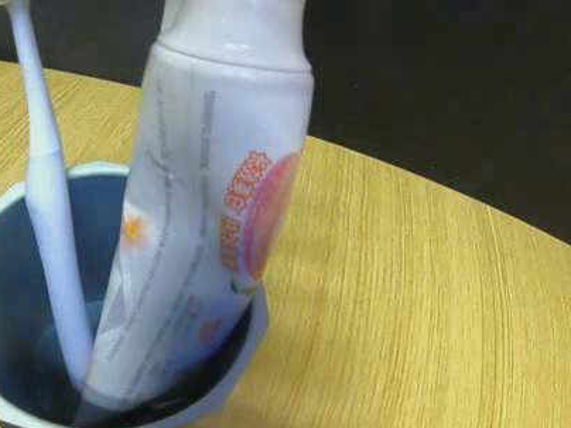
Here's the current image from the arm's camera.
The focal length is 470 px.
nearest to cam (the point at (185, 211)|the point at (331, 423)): The point at (185, 211).
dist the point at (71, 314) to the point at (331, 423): 0.177 meters.
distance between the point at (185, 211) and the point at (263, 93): 0.030 meters.
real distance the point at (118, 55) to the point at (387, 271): 0.316 meters.
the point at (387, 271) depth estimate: 0.323 meters.
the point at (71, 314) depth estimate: 0.121 meters.
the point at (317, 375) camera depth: 0.253 meters.
